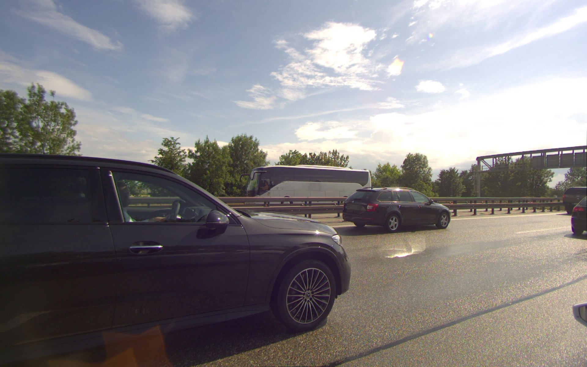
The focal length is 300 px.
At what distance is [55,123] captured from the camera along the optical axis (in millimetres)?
30900

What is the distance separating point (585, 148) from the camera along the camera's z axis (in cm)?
4377

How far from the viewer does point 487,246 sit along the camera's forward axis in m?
7.59

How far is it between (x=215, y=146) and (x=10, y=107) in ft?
62.2

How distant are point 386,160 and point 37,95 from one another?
187ft

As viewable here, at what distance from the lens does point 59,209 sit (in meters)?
3.01

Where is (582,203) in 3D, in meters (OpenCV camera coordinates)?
(9.60, 0.57, 10.06)

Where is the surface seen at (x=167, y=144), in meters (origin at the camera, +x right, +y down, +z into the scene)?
(-18.17, -5.64, 42.82)

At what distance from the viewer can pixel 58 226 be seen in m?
2.77

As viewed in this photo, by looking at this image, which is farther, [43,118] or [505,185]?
[505,185]

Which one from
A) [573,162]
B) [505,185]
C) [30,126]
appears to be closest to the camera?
[30,126]

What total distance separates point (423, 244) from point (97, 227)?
7.27 m

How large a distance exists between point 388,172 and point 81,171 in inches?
2574

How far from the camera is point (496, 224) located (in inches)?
474

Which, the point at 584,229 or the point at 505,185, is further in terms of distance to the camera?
the point at 505,185

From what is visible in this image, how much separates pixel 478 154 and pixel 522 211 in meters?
42.4

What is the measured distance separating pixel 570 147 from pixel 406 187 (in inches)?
937

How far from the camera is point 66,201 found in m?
3.09

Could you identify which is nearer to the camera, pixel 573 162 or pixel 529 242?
pixel 529 242

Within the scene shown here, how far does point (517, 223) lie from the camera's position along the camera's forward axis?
12574mm

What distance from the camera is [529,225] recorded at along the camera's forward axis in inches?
471

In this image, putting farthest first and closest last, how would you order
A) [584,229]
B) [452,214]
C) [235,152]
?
[235,152] → [452,214] → [584,229]

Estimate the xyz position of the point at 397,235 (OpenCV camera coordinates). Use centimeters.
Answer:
(299, 142, 883)
